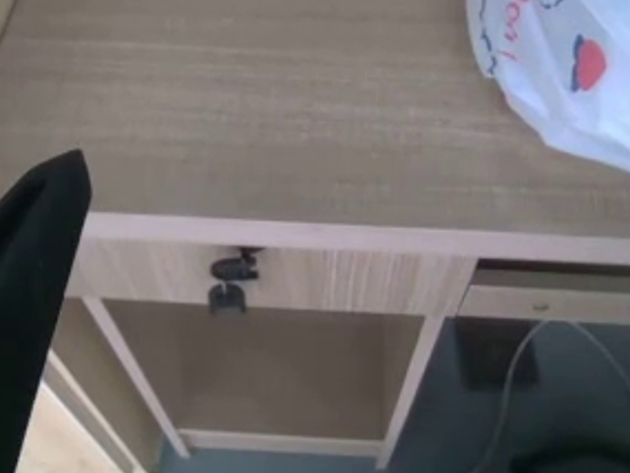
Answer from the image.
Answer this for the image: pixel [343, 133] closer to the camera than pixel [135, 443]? yes
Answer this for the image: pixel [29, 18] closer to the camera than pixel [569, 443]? yes
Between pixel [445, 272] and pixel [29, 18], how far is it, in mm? 324
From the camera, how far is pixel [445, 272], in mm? 479
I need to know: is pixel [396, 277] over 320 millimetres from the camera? yes
